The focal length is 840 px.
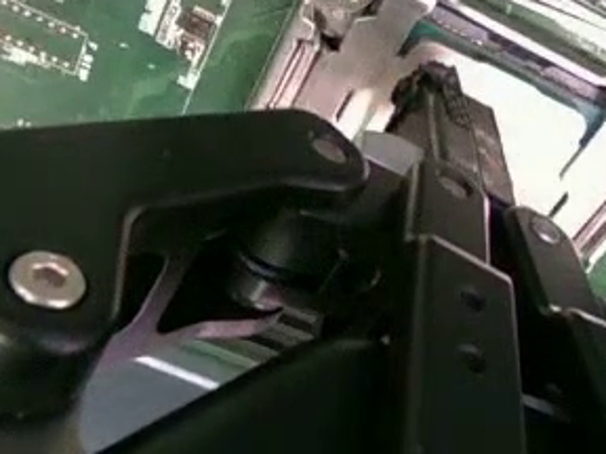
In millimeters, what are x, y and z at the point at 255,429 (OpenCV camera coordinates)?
(-4, 18, 76)

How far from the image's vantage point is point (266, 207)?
0.353ft

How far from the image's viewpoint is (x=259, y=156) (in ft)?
0.35

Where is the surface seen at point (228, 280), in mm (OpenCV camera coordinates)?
(-10, 7, 114)

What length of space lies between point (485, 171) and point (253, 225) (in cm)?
5.2

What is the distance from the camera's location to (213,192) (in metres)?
0.10

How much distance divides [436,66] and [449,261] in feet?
0.24

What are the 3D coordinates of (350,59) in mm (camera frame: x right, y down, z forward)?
(9, -33, 161)

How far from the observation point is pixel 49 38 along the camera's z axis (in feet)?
0.58

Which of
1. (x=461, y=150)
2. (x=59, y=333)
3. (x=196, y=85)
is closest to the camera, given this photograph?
(x=59, y=333)

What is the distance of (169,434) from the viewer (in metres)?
0.07

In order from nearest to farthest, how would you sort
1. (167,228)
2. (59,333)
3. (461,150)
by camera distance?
(59,333), (167,228), (461,150)

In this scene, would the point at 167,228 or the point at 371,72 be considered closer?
the point at 167,228

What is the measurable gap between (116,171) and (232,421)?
0.107ft

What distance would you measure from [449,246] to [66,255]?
0.149 ft

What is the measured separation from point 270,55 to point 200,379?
9.9cm

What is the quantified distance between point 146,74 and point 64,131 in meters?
0.09

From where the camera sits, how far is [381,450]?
2.92 inches

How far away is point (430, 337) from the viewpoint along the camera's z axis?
0.277ft

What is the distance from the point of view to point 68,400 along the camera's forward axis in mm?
79

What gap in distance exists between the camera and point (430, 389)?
0.254 ft

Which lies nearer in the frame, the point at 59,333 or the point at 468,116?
the point at 59,333
